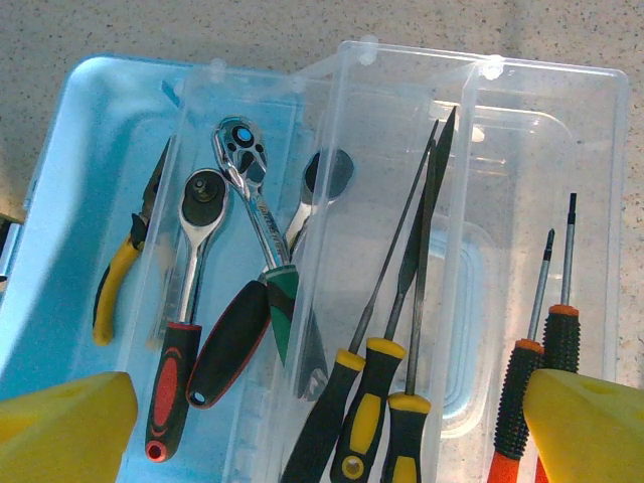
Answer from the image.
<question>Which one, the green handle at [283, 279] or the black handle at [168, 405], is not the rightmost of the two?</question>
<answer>the black handle</answer>
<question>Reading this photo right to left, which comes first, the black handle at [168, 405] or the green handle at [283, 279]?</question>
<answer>the green handle</answer>
